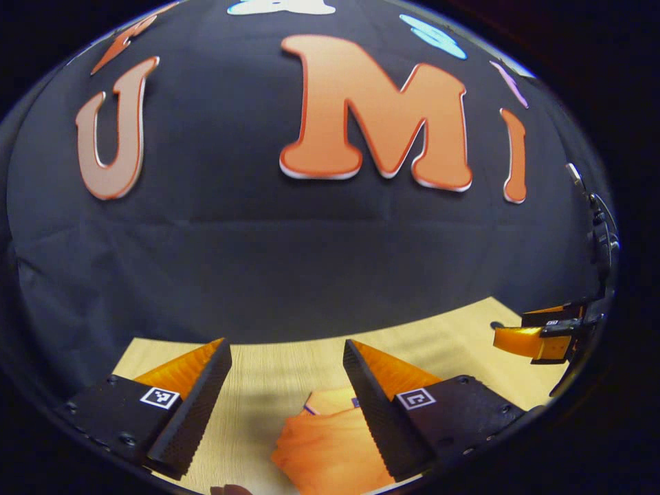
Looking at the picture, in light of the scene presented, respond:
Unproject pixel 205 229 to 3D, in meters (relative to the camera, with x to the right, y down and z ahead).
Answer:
(-0.196, -0.033, 0.307)

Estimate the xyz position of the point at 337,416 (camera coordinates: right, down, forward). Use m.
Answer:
(0.031, 0.317, 0.266)

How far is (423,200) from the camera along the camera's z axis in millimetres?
372

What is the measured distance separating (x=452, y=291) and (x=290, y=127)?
1.850 ft

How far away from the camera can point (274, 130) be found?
27.2cm

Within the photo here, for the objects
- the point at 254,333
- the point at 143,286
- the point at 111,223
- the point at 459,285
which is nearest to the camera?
the point at 111,223

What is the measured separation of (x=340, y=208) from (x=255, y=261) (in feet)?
0.56

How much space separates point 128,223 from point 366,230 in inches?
16.56

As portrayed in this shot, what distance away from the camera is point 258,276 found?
1.189ft

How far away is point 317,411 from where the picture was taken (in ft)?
0.92

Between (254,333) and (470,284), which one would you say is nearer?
(254,333)

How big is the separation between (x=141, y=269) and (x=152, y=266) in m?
0.03

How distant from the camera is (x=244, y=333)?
0.41 meters

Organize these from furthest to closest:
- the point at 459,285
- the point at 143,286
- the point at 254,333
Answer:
1. the point at 459,285
2. the point at 254,333
3. the point at 143,286

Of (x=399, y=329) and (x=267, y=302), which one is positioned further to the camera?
(x=399, y=329)

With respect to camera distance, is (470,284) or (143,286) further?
(470,284)

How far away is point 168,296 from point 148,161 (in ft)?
0.95

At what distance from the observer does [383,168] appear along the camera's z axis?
1.055 feet

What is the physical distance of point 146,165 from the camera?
0.772ft

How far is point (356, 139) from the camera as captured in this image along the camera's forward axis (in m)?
0.30

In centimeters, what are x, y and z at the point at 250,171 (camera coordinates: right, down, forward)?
(-11.2, -12.8, 29.0)

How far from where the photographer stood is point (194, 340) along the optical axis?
0.39 meters

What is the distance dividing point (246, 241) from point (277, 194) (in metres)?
0.10
